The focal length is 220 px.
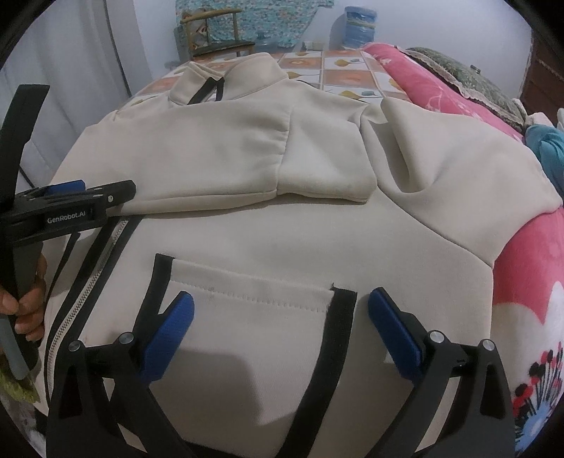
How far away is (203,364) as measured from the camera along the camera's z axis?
9.5cm

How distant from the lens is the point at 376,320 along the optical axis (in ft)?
0.316

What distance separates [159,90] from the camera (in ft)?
1.123

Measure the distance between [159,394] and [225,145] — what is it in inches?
7.75

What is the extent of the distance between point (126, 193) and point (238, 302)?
126 mm

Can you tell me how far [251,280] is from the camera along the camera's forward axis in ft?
0.392

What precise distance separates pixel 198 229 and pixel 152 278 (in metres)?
0.046

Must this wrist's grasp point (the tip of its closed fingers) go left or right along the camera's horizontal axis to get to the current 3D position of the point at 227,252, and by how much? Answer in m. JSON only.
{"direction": "left", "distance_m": 0.033}

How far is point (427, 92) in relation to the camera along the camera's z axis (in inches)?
9.59

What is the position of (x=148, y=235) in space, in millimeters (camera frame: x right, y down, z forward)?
(-97, 2, 139)

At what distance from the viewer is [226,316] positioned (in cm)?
11.0

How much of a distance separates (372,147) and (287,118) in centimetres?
8.1

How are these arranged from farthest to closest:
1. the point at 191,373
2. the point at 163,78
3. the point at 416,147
1. the point at 163,78
2. the point at 416,147
3. the point at 191,373

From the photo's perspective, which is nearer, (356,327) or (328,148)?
(356,327)

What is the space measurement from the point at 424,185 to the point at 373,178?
0.041 meters

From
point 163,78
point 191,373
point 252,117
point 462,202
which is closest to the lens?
point 191,373

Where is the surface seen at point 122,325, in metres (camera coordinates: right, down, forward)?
(-0.101, 0.059, 0.103)

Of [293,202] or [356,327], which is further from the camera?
[293,202]

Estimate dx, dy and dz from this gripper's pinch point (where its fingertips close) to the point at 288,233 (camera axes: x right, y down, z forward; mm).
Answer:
(5, -36, 5)

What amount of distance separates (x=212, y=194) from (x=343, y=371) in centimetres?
13.2

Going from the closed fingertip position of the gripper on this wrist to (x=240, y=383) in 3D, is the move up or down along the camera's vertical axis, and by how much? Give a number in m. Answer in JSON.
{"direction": "down", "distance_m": 0.040}

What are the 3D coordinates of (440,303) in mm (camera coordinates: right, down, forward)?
(94, 41, 97)

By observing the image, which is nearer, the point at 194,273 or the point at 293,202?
the point at 194,273

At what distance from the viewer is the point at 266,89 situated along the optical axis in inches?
9.14

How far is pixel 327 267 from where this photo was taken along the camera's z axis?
0.121 meters

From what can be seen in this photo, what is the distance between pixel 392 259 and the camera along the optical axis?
0.378 ft

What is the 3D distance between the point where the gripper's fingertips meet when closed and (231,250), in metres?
0.040
